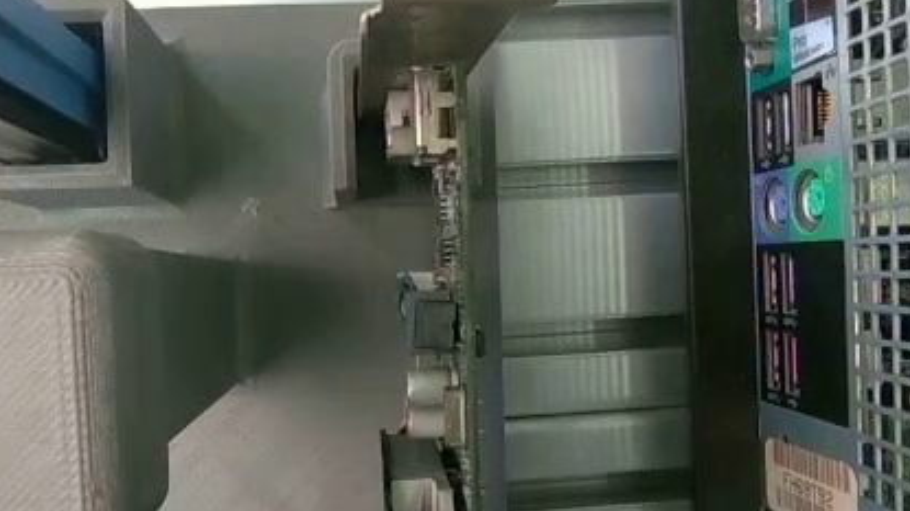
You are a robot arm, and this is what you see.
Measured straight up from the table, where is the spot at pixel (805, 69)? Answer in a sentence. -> It's 44 millimetres up.
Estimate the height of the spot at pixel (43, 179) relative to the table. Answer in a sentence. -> Its height is 42 millimetres.
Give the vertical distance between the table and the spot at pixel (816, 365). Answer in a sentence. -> Its height is 42 millimetres.
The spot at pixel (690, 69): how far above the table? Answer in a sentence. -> Its height is 18 millimetres.
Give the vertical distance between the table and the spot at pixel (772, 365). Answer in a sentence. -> Its height is 25 millimetres.
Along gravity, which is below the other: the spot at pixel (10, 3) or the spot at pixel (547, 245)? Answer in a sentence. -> It's the spot at pixel (547, 245).
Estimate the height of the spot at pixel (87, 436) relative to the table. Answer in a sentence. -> Its height is 144 millimetres.
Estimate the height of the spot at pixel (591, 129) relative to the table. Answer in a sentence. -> It's 0 millimetres up.
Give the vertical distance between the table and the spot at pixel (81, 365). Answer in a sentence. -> Its height is 144 millimetres.
